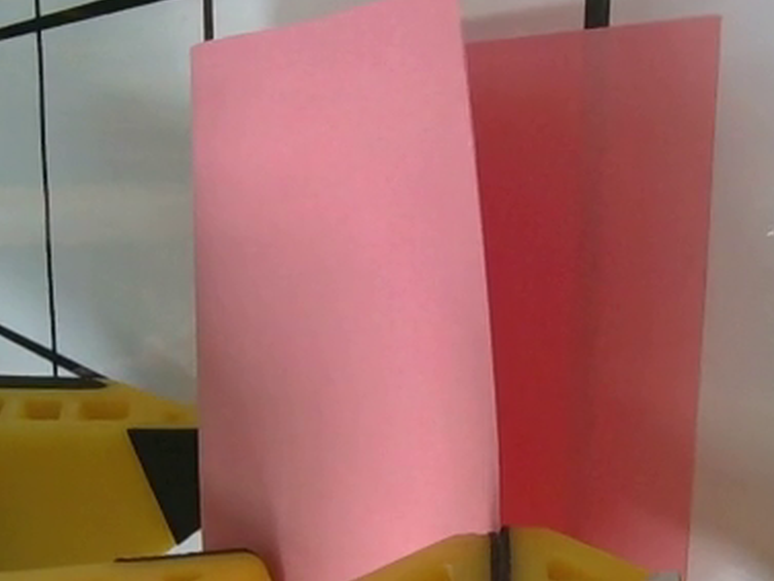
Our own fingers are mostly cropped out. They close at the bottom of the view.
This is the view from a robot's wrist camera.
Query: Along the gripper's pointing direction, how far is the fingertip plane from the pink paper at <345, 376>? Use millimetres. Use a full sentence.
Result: For the fingertips to be even with the pink paper at <345, 376>, the arm must advance 32 mm.
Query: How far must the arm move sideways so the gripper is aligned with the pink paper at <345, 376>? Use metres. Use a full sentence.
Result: Lining my fingers up with the pink paper at <345, 376> takes a sideways move of 0.022 m left.
